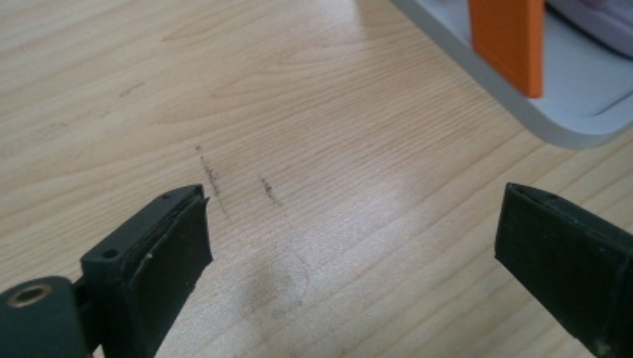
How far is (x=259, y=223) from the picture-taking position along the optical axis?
0.455ft

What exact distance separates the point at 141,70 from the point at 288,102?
88 mm

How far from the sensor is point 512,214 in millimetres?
88

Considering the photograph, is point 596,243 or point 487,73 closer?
point 596,243

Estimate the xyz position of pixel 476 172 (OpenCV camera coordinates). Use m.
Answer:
(0.071, -0.003, 0.144)

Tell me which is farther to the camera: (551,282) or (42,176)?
(42,176)

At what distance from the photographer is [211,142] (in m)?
0.157

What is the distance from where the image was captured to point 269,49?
181 mm

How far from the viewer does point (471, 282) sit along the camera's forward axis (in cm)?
12.4

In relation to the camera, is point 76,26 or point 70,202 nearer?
point 70,202

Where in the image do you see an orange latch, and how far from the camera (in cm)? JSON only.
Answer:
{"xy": [511, 41], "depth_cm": 13.7}

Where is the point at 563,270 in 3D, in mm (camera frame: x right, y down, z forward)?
(56, 21, 73)

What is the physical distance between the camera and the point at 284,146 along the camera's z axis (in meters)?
0.154

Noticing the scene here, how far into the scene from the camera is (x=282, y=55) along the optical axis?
0.179 m

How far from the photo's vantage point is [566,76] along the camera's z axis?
0.498ft

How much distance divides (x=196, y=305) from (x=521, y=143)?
15.7cm

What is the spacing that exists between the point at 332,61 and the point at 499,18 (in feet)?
0.260

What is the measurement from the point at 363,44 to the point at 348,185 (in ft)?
0.284
